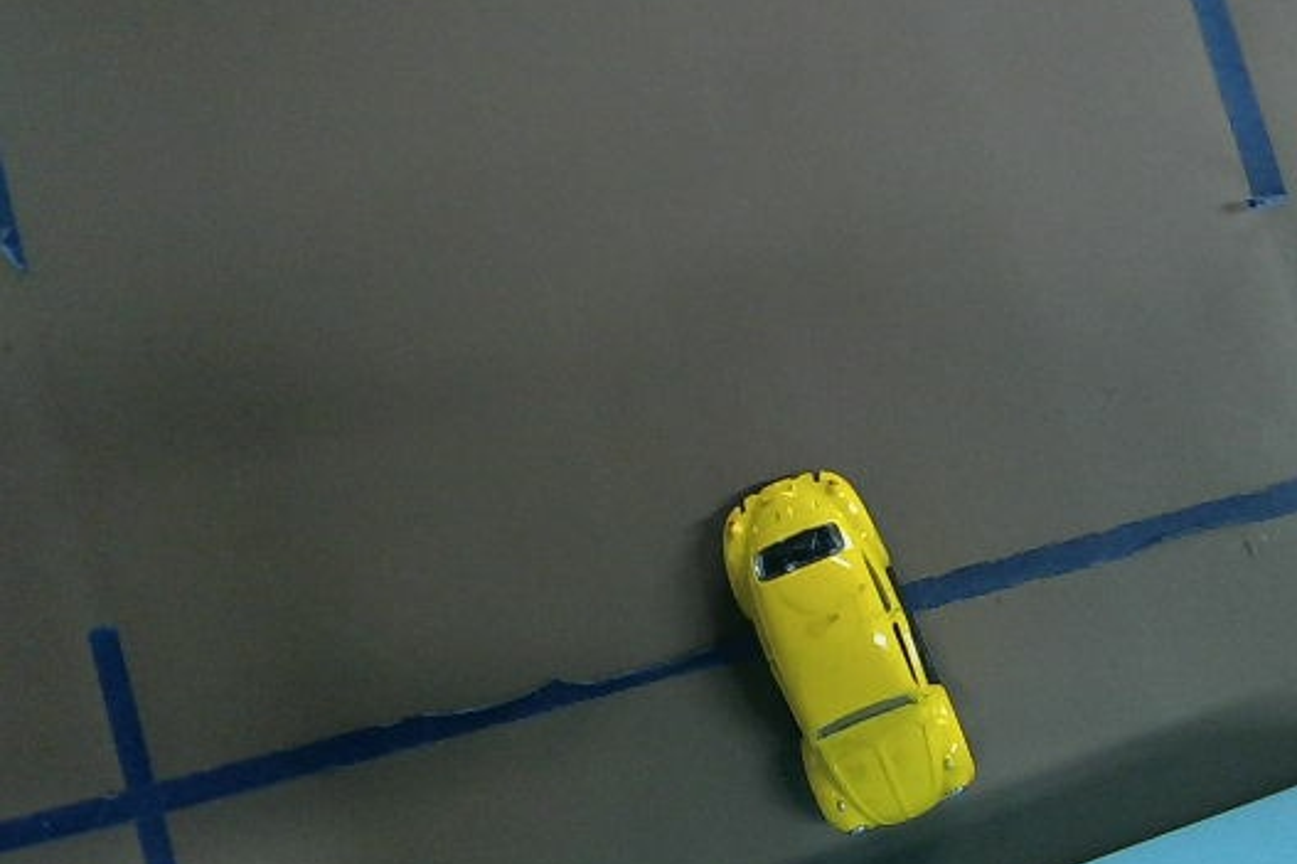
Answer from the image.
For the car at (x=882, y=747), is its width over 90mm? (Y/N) N
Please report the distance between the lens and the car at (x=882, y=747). about 0.323m
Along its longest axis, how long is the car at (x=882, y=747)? about 0.105m
